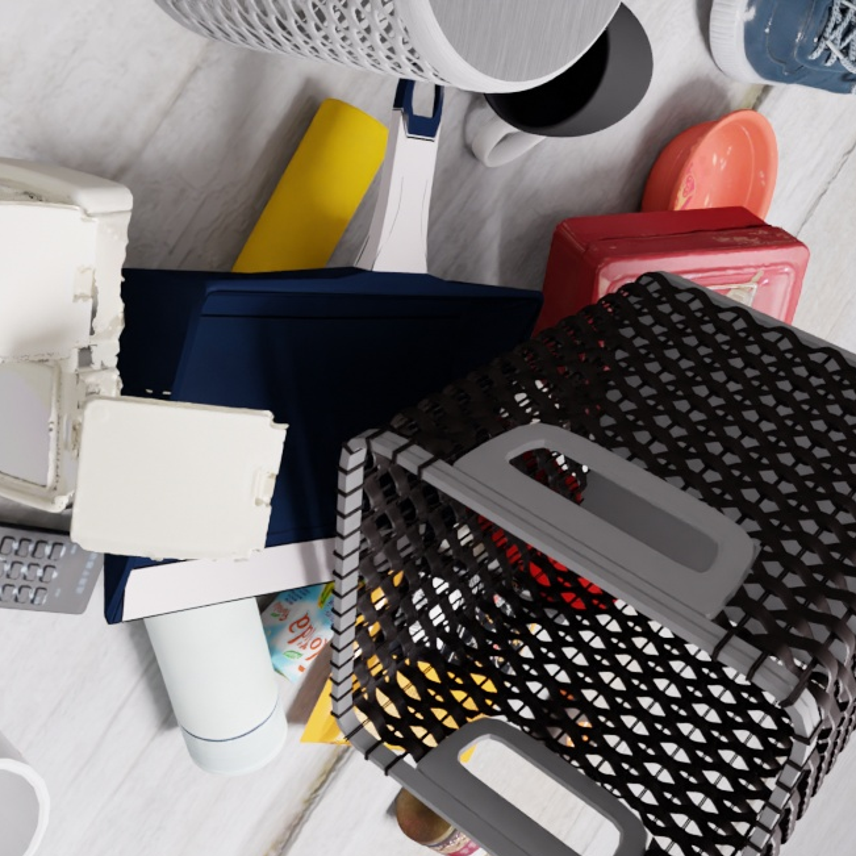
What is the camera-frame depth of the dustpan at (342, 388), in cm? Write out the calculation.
Edge pixels: (122, 314), (538, 314)
Physical size across the line of sight ≈ 20.9 cm
Apparent size = 538 − 122 = 416 px
Focal length ≈ 1210 px
Depth = focal length × physical size ÷ apparent size = 1210 × 20.9 ÷ 416 = 60.8 cm
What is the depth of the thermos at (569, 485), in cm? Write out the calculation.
Edge pixels: (539, 450), (573, 611)
Physical size across the line of sight ≈ 12.1 cm
Apparent size = √((573 − 539)² + (611 − 450)²) = 165 px
Depth = focal length × physical size ÷ apparent size = 1210 × 12.1 ÷ 165 = 88.7 cm
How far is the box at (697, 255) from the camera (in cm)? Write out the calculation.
Edge pixels: (544, 272), (809, 262)
Physical size across the line of sight ≈ 18.0 cm
Apparent size = √((809 − 544)² + (272 − 262)²) = 265 px
Depth = focal length × physical size ÷ apparent size = 1210 × 18.0 ÷ 265 = 82.2 cm
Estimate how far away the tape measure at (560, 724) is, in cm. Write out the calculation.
Edge pixels: (579, 695), (558, 753)
Physical size across the line of sight ≈ 5.5 cm
Apparent size = √((579 − 558)² + (753 − 695)²) = 62 px
Depth = focal length × physical size ÷ apparent size = 1210 × 5.5 ÷ 62 = 107.3 cm
